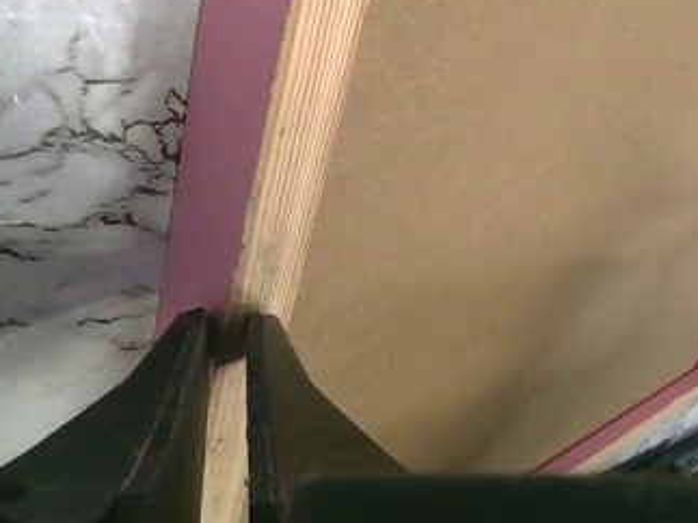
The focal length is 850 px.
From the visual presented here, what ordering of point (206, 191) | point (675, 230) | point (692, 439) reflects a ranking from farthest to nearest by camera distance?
point (692, 439) → point (675, 230) → point (206, 191)

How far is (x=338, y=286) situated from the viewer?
182 millimetres

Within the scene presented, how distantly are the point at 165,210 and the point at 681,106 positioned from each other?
0.549 feet

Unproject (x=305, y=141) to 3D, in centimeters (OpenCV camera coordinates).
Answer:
(-0.7, -1.9, 13.2)

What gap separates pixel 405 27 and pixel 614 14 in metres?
0.07

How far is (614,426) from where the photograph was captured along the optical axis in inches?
16.00

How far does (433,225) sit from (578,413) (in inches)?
7.80

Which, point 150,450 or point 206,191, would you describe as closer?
point 150,450

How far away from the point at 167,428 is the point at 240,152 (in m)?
0.05

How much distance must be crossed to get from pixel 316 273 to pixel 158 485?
0.10m

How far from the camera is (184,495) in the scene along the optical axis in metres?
0.07

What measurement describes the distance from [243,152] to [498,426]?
0.663 feet

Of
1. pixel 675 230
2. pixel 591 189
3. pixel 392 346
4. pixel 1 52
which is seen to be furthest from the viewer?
pixel 675 230

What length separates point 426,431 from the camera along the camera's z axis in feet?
0.86

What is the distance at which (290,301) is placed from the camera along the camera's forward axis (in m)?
0.15

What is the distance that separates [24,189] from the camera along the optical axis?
124 millimetres

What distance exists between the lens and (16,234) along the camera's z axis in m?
0.13

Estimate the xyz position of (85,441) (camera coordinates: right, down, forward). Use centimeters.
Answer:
(-2.7, 1.9, 8.7)

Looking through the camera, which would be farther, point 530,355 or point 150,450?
point 530,355

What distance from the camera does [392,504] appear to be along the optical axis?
3.4cm

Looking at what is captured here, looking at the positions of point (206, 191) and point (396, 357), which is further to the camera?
point (396, 357)

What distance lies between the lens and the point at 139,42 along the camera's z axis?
0.403ft

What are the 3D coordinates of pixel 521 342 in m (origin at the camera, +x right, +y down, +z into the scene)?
(0.053, 0.025, 0.272)
